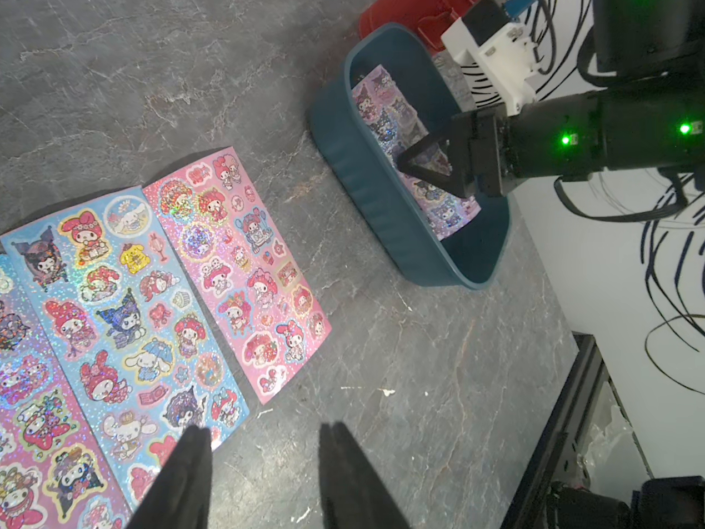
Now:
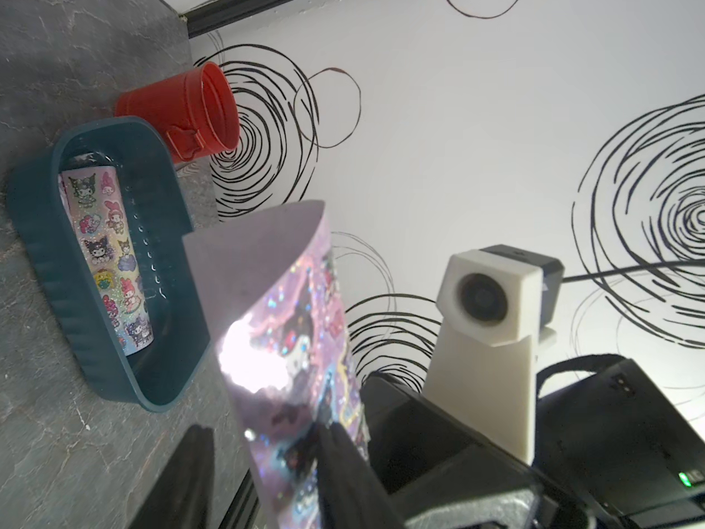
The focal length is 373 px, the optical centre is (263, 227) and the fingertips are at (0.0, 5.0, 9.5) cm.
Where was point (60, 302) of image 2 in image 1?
[369, 205]
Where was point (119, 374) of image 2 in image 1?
[434, 257]
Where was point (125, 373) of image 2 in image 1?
[441, 254]
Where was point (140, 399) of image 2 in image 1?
[459, 277]
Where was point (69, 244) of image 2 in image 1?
[373, 152]
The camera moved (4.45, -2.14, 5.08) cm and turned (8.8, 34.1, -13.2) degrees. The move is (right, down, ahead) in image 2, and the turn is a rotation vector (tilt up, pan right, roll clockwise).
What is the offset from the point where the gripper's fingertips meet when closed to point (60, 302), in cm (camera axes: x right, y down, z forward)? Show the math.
In image 1: (369, 205)
Lens distortion: small
With the camera's turn undone = (369, 205) rotated by (-8.8, -34.1, 13.2) degrees = (137, 262)
Disparity in x = 137 - 60 = 77 px
Pixels from centre = 137 - 263 = -126 px
Depth = (focal length * move right - pixels from centre * move ahead) / disparity = (373 * 4.45 - (-126) * 5.08) / 77 = (1659.85 - (-640.08)) / 77 = 2299.93 / 77 = 29.9 cm
Right of the camera ~ -16.2 cm
Down from the camera ~ 5.5 cm
From the fingertips = (right, down, depth) - fingertips = (-16.2, 5.5, 29.9) - (0.0, 5.0, 9.5) = (-16.2, 0.5, 20.4) cm
Between the fingers? no
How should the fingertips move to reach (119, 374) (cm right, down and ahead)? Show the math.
In image 1: (434, 257)
Lens distortion: small
With the camera's turn undone = (434, 257) rotated by (-8.8, -34.1, 13.2) degrees = (186, 324)
Disparity in x = 186 - 119 = 67 px
Pixels from centre = 186 - 263 = -77 px
Depth = (focal length * move right - pixels from centre * move ahead) / disparity = (373 * 4.45 - (-77) * 5.08) / 67 = (1659.85 - (-391.16)) / 67 = 2051.01 / 67 = 30.6 cm
Right of the camera ~ -11.8 cm
Down from the camera ~ 11.2 cm
From the fingertips = (right, down, depth) - fingertips = (-11.8, 11.2, 30.6) - (0.0, 5.0, 9.5) = (-11.8, 6.2, 21.1) cm
Between the fingers? no
